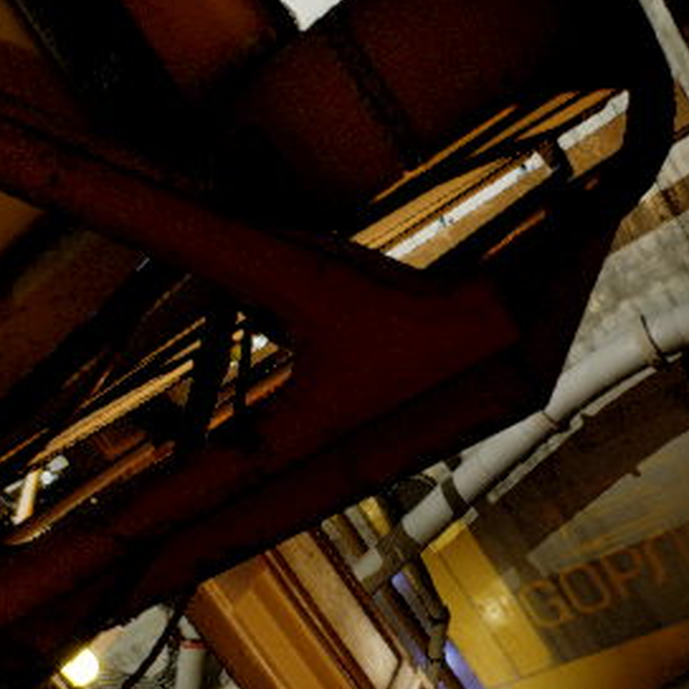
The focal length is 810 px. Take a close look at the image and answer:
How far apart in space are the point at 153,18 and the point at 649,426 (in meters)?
10.1

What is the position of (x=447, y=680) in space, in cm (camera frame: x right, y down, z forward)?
(168, 544, 1267)

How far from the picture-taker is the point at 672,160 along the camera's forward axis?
925 cm

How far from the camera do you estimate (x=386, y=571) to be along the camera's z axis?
10959 mm

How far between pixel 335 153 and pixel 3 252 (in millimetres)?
608

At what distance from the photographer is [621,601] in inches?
437

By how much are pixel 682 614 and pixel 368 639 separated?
24.6 feet

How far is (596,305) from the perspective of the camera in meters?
10.1

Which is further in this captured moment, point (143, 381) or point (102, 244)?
point (143, 381)

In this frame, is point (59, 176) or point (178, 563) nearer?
point (59, 176)

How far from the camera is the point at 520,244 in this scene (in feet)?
5.31

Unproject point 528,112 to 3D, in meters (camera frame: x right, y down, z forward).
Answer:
(0.35, -0.43, 1.51)

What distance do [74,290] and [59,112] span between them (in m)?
0.27

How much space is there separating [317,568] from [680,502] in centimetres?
701

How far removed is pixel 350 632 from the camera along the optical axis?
5136 mm

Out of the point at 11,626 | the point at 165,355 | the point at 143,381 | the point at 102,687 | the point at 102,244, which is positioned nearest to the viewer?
the point at 102,244

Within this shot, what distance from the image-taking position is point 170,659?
574 inches

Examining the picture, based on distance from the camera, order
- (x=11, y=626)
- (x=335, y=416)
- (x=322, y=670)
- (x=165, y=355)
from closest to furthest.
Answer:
(x=335, y=416), (x=11, y=626), (x=165, y=355), (x=322, y=670)

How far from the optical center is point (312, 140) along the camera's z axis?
115 cm

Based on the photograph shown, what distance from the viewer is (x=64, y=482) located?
5.60m

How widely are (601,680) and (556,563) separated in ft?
6.81

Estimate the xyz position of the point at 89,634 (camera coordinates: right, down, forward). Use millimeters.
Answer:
(-429, 502, 1424)

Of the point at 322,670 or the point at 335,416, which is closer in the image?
the point at 335,416
